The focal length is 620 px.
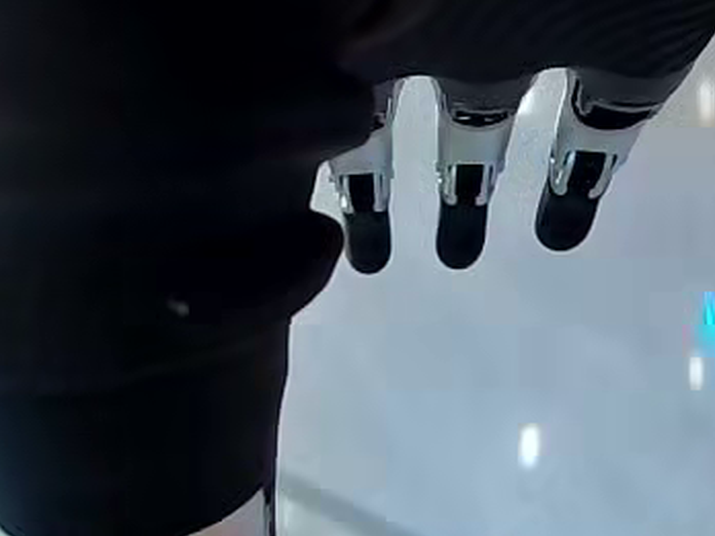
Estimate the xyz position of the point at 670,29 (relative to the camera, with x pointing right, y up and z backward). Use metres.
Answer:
(0.033, 0.025, -0.071)

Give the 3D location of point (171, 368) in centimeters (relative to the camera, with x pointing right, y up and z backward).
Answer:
(-1.7, -0.9, -5.7)

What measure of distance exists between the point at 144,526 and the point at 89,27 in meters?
0.046

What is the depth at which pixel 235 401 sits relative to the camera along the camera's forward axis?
2.42 inches

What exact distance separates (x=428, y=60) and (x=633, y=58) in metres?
0.026

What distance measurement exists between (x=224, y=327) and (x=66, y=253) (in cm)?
1.4

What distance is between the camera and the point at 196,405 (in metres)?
0.060

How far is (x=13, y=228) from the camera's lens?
0.046 meters

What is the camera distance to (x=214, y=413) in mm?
61

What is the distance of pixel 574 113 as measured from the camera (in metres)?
0.127

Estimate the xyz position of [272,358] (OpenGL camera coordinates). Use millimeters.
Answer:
(-9, -9, -63)

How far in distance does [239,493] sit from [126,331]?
24 millimetres

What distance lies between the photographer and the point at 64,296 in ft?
0.170

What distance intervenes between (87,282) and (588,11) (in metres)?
0.053

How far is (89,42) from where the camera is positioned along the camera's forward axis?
0.043 m

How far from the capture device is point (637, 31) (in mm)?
70

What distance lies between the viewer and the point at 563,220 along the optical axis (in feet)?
0.484
